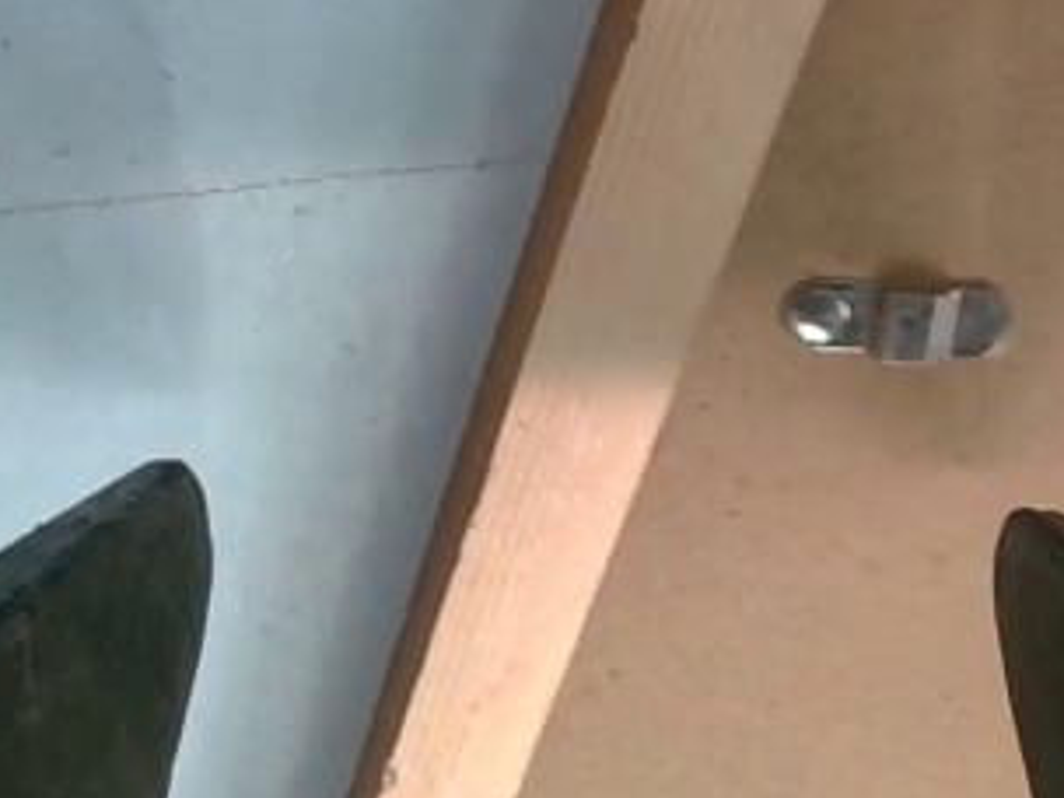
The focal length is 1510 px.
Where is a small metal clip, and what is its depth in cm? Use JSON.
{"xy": [925, 323], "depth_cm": 15.4}
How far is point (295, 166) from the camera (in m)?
0.15
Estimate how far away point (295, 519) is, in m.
0.17
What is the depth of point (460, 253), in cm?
15.5
